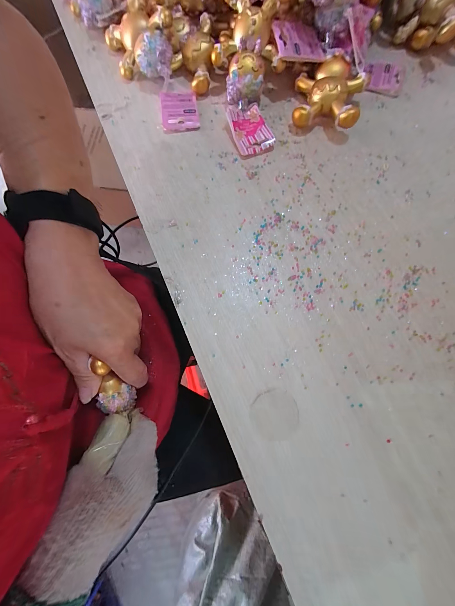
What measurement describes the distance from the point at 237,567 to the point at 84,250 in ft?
2.537

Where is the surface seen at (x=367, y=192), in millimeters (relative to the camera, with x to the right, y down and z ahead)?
(168, -133, 283)

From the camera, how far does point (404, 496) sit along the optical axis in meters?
0.204

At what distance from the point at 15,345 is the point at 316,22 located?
476 millimetres

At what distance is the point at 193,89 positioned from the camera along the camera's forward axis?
31.4cm

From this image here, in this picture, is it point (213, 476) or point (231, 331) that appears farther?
point (213, 476)

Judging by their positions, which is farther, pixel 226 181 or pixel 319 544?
pixel 226 181

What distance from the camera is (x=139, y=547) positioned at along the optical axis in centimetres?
88.5

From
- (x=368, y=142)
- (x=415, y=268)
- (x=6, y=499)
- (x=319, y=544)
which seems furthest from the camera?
(x=368, y=142)

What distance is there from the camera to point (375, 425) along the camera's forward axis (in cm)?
21.8

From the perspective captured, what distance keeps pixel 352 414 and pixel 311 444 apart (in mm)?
47

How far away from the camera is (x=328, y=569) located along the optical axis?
0.623 ft

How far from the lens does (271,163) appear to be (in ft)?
0.966

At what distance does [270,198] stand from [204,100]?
17.7 centimetres

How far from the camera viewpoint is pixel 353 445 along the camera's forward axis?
21.4 cm

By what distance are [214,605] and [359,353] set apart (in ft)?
2.307

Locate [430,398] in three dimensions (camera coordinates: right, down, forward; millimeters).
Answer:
(192, 91, 224)

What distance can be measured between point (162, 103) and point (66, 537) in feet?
1.473

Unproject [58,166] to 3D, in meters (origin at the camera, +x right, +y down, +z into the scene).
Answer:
(-0.134, -0.108, 0.187)

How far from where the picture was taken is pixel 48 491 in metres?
0.157

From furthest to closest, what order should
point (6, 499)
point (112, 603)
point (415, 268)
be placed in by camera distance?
point (112, 603), point (415, 268), point (6, 499)

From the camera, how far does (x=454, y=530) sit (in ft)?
0.646

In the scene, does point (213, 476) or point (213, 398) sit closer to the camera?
point (213, 398)
